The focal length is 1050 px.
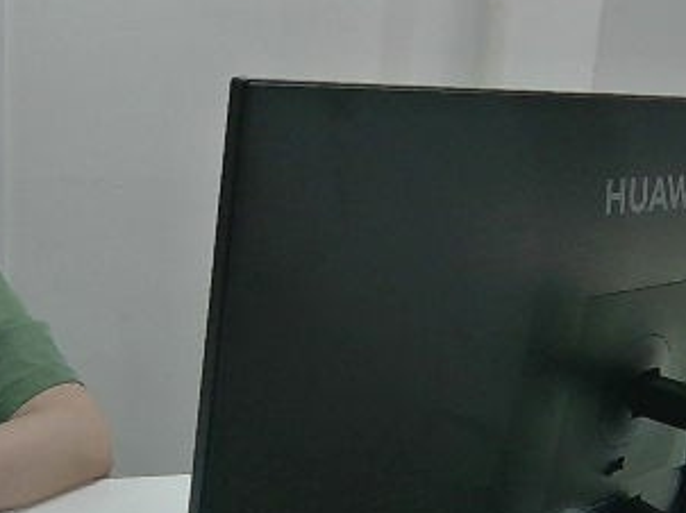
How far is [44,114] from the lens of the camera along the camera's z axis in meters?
2.15

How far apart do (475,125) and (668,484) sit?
30.7 cm

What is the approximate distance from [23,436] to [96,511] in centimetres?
10.4

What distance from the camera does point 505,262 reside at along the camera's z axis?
47.8cm

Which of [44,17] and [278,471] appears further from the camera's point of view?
[44,17]

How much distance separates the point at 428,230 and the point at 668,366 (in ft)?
0.72

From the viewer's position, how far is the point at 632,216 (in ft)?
1.75

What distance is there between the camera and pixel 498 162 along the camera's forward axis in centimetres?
46.1

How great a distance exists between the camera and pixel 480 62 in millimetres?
2057

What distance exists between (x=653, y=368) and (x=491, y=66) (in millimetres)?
1541

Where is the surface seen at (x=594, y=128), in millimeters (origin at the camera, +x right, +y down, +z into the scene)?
(119, -61, 501)

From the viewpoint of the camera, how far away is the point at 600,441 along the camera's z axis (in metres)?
0.57

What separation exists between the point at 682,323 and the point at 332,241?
10.45 inches

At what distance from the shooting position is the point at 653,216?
0.55 metres

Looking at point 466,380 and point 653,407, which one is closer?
point 466,380

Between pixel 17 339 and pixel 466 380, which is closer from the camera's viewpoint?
pixel 466 380

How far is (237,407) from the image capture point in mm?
408

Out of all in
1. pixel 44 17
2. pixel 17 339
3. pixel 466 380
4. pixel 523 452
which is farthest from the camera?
pixel 44 17

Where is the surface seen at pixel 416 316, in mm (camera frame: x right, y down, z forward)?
(32, 26, 452)

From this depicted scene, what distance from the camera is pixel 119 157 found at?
2.22 m

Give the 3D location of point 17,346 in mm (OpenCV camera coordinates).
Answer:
(-345, 95, 1111)

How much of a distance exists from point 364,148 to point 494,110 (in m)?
0.07

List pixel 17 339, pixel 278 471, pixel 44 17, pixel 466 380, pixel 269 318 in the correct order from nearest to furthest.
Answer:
pixel 269 318 < pixel 278 471 < pixel 466 380 < pixel 17 339 < pixel 44 17
